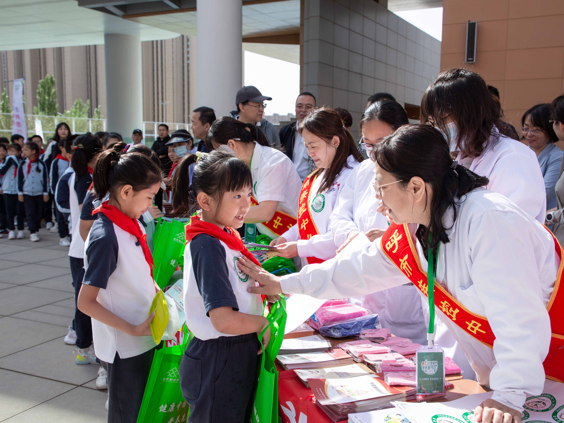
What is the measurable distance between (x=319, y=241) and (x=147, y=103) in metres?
60.8

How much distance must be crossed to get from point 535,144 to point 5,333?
4586 mm

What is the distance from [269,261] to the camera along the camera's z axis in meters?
2.44

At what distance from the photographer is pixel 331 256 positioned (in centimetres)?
244

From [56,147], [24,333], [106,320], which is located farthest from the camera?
[56,147]

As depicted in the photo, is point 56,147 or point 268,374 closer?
point 268,374

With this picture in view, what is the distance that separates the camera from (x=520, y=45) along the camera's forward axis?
279 inches

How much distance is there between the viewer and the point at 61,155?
734 cm

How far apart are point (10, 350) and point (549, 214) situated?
13.2ft

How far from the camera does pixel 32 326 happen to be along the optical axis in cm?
411

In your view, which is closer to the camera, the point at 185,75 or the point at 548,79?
the point at 548,79

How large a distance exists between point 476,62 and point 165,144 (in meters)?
5.16

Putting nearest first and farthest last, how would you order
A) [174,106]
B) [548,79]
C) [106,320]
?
[106,320], [548,79], [174,106]

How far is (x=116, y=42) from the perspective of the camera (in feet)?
41.8

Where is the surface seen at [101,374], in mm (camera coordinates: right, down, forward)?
(-1149, 1042, 2985)

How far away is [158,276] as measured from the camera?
303 cm

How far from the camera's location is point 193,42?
62.6 m

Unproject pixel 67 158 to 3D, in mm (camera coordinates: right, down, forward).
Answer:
(-3257, -810, 7127)

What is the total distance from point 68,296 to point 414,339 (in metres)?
4.01

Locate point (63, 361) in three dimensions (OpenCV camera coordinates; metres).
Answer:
(-1.59, 1.10, 3.42)

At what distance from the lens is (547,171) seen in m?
3.56

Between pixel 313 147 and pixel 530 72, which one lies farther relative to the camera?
pixel 530 72

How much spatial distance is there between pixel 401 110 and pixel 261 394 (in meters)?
1.55
